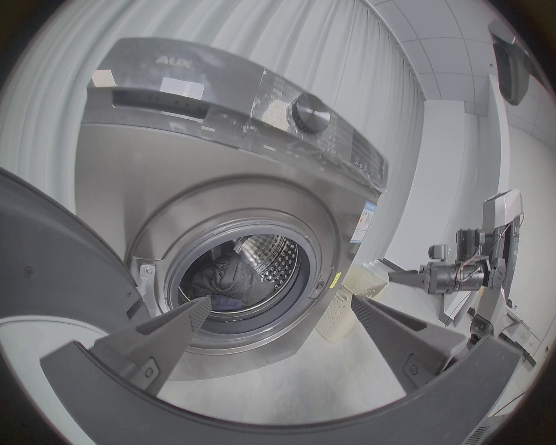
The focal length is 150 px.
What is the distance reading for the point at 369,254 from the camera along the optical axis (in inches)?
68.51

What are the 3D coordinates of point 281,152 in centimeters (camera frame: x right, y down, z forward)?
(0.6, -9.2, 18.7)

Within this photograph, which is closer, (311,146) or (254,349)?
(311,146)

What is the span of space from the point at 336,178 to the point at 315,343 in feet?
2.689

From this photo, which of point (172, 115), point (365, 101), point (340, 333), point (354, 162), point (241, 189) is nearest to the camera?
point (172, 115)

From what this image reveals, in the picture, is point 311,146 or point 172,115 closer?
point 172,115

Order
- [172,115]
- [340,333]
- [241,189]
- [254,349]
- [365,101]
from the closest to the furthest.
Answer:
[172,115] < [241,189] < [254,349] < [340,333] < [365,101]

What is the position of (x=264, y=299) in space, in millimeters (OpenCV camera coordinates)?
(-37, 238, 435)

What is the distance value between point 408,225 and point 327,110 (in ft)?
8.216

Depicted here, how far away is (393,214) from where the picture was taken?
1.692m

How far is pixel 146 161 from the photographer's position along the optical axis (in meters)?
0.124

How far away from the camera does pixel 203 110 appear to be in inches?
5.06

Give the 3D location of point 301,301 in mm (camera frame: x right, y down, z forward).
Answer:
(65, 207, 362)

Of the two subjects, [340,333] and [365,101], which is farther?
[365,101]

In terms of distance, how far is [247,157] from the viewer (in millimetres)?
174

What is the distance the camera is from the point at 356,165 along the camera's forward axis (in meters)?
0.254

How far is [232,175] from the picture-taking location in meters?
0.176

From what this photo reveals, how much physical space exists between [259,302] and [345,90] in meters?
1.274

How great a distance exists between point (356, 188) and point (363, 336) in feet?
3.197

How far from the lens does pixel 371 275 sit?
0.835m

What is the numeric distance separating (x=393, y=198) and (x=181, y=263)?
2116 mm

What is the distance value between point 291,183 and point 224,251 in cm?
37.0

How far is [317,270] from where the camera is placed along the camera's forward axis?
339 mm
